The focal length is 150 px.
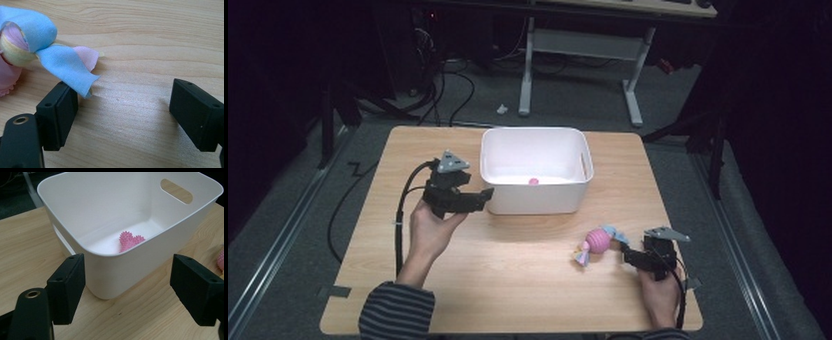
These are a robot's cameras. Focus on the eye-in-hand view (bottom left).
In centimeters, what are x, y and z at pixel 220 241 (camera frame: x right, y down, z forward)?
(27.1, -3.6, 37.6)

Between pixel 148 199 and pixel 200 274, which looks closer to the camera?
pixel 200 274

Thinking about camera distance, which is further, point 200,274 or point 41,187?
point 41,187

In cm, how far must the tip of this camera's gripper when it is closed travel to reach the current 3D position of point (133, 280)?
14.9

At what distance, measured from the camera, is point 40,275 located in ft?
0.969

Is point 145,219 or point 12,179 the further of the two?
point 12,179

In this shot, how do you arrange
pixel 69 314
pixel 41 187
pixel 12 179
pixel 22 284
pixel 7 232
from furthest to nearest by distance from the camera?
pixel 12 179 → pixel 7 232 → pixel 22 284 → pixel 41 187 → pixel 69 314

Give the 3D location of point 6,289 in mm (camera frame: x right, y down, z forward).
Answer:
(-192, 60, 275)

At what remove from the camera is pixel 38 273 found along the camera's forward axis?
298 millimetres

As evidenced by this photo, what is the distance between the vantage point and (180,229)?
20.9 cm

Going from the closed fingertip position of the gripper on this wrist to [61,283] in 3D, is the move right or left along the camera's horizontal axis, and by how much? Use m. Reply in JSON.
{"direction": "left", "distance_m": 0.033}

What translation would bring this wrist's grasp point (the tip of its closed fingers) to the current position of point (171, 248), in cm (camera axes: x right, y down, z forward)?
(9.2, -2.1, 14.5)

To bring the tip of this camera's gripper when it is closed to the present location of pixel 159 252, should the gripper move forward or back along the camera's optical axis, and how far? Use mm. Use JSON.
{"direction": "forward", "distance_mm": 117}

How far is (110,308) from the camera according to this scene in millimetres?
266

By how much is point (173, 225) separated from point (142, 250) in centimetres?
4.9

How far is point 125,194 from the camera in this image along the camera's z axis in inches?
13.93

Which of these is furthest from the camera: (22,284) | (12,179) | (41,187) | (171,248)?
(12,179)

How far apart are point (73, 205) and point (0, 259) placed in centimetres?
18.8

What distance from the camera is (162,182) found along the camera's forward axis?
53.2 centimetres

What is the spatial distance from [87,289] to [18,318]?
23.4cm

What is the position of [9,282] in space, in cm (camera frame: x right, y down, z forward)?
(-19.1, 4.9, 28.3)

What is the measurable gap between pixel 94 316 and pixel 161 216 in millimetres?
276

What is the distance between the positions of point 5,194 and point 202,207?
1.868m

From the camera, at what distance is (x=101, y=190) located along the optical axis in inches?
12.12

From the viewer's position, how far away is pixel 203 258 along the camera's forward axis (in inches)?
13.45

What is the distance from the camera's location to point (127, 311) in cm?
26.5

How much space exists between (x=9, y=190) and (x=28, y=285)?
1.751m
